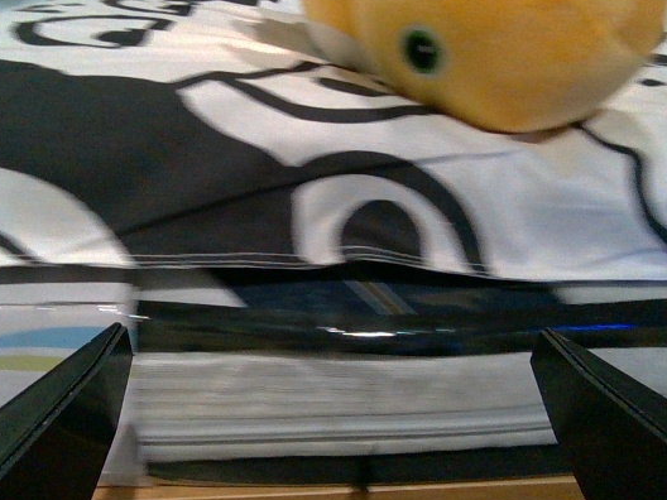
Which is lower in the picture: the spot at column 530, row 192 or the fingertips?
In the picture, the fingertips appear lower than the spot at column 530, row 192.

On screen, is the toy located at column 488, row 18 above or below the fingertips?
In the 2D image, the toy located at column 488, row 18 is above the fingertips.

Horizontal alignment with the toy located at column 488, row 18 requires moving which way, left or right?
Right, that's it.

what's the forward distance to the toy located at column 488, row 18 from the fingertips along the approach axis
Approx. 9.6 cm.

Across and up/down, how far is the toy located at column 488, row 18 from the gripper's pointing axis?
The gripper should go 5.6 cm right and 5.1 cm up.

